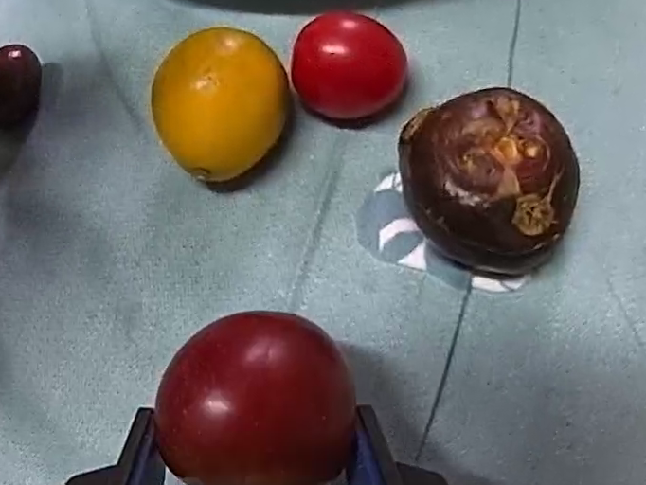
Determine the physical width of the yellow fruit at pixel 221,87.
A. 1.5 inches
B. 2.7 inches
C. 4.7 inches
A
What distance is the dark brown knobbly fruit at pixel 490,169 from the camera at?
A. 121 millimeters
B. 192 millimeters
A
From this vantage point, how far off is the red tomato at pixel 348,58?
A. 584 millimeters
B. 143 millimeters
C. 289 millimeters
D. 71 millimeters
B
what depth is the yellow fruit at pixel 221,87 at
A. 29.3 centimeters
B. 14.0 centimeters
B
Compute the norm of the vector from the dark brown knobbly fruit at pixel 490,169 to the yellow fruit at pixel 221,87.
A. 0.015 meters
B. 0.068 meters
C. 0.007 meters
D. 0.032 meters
B
